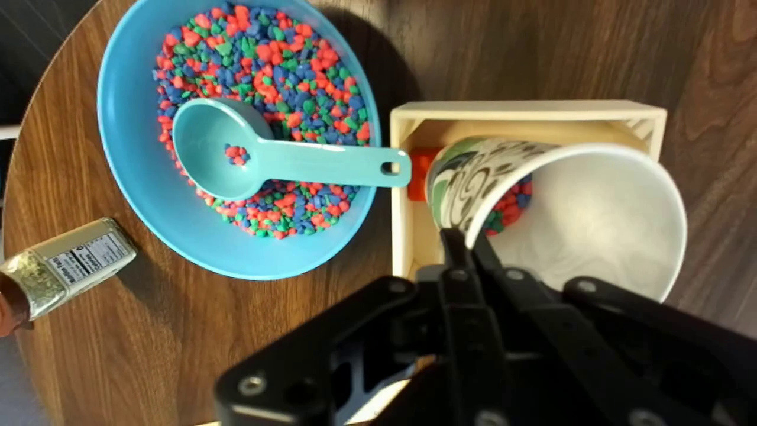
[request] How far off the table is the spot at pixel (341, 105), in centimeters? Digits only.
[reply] 5.3
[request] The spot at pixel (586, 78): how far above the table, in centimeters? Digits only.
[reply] 0.0
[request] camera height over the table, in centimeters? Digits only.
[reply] 29.5
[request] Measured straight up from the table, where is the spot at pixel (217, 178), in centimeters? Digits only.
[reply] 5.6
